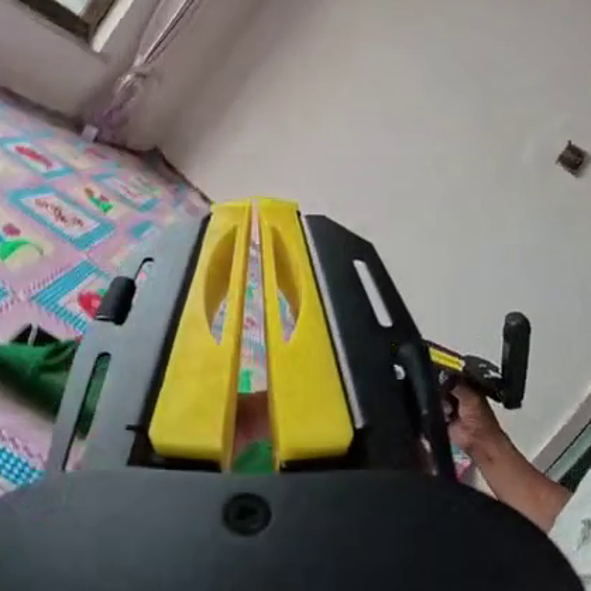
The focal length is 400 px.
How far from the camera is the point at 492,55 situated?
1.452m

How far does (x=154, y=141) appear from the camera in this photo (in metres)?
2.222

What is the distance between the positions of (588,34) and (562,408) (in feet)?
5.082

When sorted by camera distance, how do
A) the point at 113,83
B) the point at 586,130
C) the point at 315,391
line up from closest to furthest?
the point at 315,391, the point at 586,130, the point at 113,83

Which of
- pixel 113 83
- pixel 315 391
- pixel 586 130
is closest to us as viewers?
pixel 315 391

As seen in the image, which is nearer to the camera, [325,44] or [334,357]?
[334,357]

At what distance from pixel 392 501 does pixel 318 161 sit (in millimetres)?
1877

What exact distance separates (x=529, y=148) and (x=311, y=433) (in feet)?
5.670

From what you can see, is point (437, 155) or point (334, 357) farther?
point (437, 155)

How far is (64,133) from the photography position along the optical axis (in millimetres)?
1590

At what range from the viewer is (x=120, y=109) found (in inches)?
72.76

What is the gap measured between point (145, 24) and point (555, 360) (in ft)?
8.226

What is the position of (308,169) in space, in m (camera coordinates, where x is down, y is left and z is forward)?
(-0.593, -0.065, 1.830)

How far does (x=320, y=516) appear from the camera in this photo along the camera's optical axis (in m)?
0.054

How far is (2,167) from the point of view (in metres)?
0.931

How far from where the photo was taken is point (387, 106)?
1.682 m

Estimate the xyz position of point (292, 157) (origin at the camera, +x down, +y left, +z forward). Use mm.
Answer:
(-674, 9, 1871)

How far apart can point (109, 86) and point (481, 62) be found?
6.400 ft

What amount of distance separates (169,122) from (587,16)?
2367 millimetres

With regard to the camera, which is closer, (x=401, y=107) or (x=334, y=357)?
(x=334, y=357)

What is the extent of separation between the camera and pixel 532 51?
1.365 metres

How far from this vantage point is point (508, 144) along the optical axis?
56.22 inches

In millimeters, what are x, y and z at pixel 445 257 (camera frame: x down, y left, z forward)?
(-135, -598, 1534)
